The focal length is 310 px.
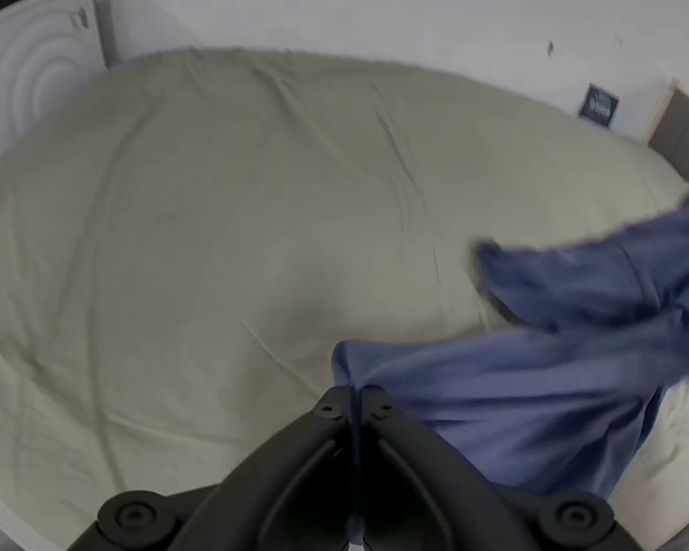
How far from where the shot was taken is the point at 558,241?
36.4 centimetres

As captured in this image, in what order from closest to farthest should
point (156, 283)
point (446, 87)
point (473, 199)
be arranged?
1. point (156, 283)
2. point (473, 199)
3. point (446, 87)

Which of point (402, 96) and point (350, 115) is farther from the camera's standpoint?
point (402, 96)

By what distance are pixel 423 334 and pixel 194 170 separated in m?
0.360

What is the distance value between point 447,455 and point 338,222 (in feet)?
0.974

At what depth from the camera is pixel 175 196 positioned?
35.1 centimetres

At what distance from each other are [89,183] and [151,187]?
13.2 centimetres

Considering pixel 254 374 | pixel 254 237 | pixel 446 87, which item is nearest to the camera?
pixel 254 374

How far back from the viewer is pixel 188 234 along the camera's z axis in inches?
12.48

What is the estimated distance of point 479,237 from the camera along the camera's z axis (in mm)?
351

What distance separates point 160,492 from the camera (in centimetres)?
17.0

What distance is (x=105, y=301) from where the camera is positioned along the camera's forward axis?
0.845 feet

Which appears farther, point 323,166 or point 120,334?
point 323,166

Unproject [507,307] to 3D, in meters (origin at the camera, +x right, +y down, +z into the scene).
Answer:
(0.166, 0.035, 0.291)

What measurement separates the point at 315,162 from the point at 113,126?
0.448m

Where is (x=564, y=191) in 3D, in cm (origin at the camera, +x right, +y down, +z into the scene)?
(38.8, -14.4, 44.7)

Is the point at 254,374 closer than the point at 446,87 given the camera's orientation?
Yes

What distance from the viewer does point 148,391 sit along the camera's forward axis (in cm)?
21.7

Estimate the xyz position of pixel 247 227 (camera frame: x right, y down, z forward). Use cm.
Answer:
(-10.7, -5.2, 33.0)

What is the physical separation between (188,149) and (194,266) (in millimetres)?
237

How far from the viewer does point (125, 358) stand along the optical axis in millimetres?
229

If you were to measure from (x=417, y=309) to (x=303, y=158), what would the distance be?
0.873 feet

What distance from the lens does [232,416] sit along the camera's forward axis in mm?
217
